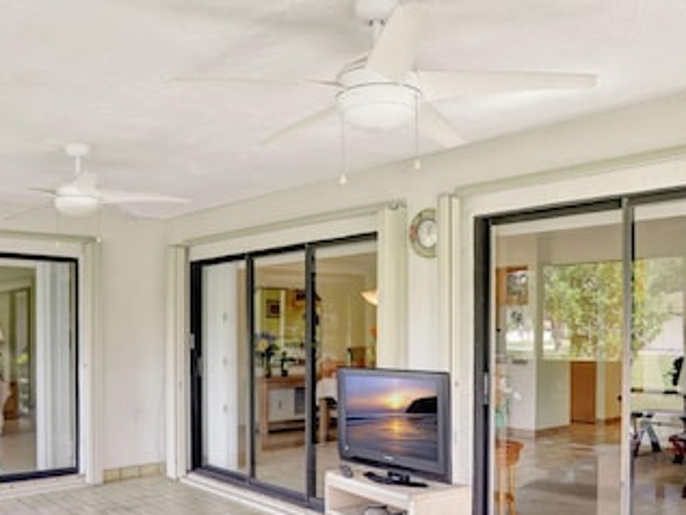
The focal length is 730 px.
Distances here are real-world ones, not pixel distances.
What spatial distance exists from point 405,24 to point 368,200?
2977 mm

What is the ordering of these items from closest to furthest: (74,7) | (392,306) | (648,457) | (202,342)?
(74,7) < (648,457) < (392,306) < (202,342)

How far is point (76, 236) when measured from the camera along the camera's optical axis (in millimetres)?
6796

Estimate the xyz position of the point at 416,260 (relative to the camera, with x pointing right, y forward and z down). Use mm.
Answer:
(469, 4670, 25)

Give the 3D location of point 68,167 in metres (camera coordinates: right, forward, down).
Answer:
(-1.91, 5.05, -0.62)

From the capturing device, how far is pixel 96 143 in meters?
4.39

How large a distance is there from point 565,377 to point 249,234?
286 centimetres

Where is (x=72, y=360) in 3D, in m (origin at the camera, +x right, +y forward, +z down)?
(-2.60, 6.90, 0.99)

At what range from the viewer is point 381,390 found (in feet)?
13.6

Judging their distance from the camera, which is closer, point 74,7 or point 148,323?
point 74,7

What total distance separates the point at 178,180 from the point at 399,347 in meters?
2.15

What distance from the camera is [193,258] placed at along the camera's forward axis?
276 inches

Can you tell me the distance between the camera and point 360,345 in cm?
548

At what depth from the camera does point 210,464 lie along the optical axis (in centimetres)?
693

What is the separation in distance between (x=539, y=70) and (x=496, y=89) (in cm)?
72

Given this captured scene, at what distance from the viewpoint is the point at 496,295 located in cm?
443

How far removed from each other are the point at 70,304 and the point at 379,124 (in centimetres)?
529

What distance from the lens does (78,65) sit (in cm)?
307

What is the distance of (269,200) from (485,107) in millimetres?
2737

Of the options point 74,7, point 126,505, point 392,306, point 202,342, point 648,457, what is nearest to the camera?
point 74,7

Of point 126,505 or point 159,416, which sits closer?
point 126,505

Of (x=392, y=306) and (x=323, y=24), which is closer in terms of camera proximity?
(x=323, y=24)

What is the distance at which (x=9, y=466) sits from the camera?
21.4 feet
